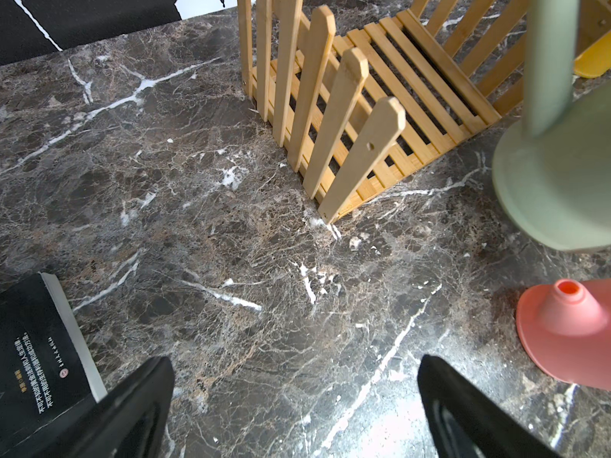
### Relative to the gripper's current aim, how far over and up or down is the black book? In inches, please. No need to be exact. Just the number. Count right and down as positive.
[-9, 4]

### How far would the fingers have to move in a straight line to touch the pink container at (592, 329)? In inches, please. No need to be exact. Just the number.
11

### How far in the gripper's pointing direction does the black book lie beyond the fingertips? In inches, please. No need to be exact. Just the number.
3

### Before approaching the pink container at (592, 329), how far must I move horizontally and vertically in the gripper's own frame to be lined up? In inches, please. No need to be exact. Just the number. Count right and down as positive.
[10, 3]

